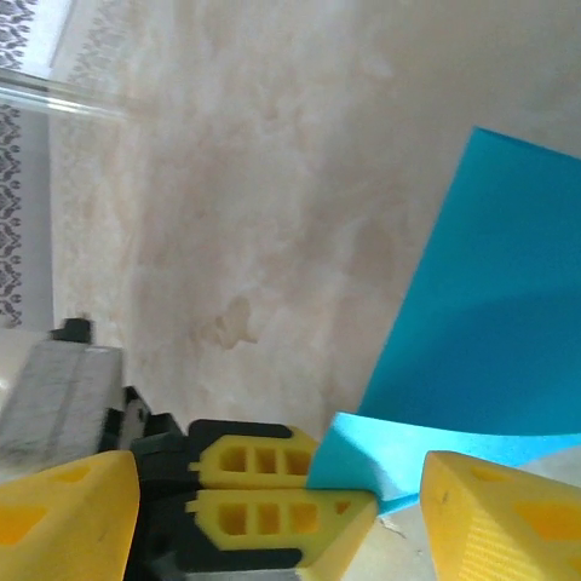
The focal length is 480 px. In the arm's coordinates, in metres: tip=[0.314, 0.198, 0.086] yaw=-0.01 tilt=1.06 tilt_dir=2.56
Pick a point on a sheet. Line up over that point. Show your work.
Sheet: pixel (531, 315)
Where the gripper would land: (490, 425)
Offset right in the image ≈ 0.013 m
Offset up in the image ≈ 0.031 m
Image right, in the arm's axes = (cos(yaw), sin(yaw)) = (cos(-0.01), sin(-0.01)) = (1.000, -0.010)
Image up, in the arm's axes = (-sin(yaw), cos(yaw)) = (0.010, 1.000)
Move = offset right × image right + offset up × image up = 0.013 × (1.000, -0.010) + 0.031 × (0.010, 1.000) = (0.013, 0.031) m
Target = tip + move = (0.314, 0.198) + (0.013, 0.031) = (0.327, 0.229) m
Length of the move = √(0.013² + 0.031²) = 0.034 m
Already lined up (within 0.02 m)? 0.034 ≥ 0.02, so no
